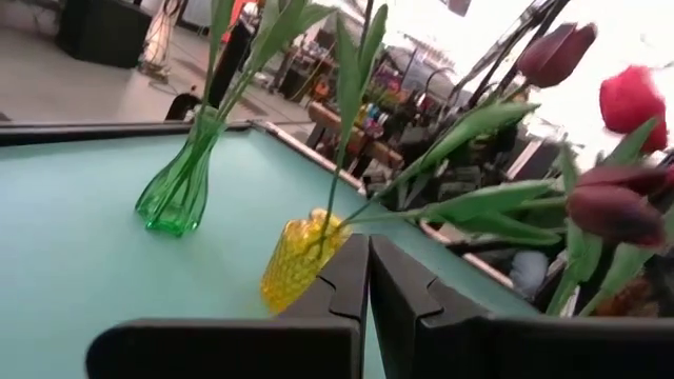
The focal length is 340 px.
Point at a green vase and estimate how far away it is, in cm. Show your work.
Location: (172, 201)
Opposite edges: (157, 230), (222, 125)
Apparent size = √((222 - 157)² + (230 - 125)²) = 123 px
Real size ≈ 12.6 cm
Distance from the camera = focal length × real size / apparent size = 340 × 12.6 / 123 = 34.8 cm
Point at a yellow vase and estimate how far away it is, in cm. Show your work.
Location: (298, 261)
Opposite edges: (263, 297), (323, 223)
Apparent size = √((323 - 263)² + (297 - 223)²) = 95 px
Real size ≈ 9.7 cm
Distance from the camera = focal length × real size / apparent size = 340 × 9.7 / 95 = 34.7 cm
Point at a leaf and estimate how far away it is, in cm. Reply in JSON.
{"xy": [499, 198], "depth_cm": 23.2}
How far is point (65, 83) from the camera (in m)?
2.448
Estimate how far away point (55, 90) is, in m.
2.298
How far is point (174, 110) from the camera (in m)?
0.652
